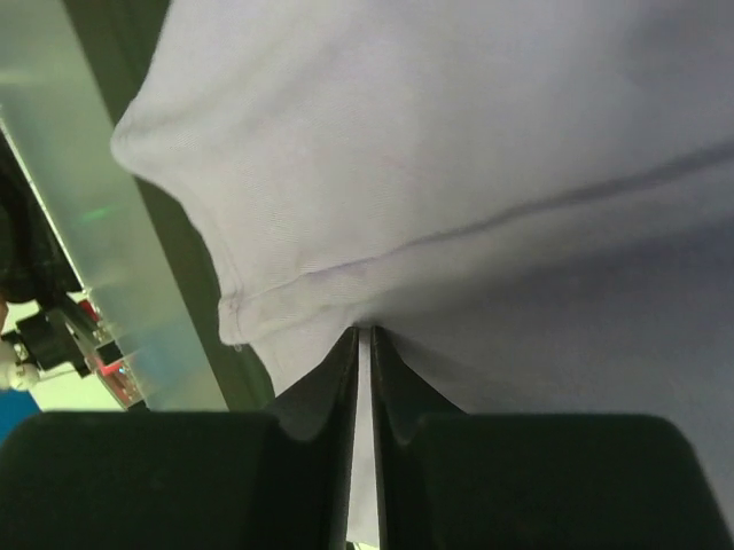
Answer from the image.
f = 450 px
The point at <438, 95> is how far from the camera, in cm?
roughly 10.5 cm

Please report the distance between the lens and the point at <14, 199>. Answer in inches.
roughly 25.4 in

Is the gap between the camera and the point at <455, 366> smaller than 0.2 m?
yes

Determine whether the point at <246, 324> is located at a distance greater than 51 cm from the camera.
no

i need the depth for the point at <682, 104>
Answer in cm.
roughly 7.3 cm

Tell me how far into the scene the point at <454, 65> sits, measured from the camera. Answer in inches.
roughly 3.9 in

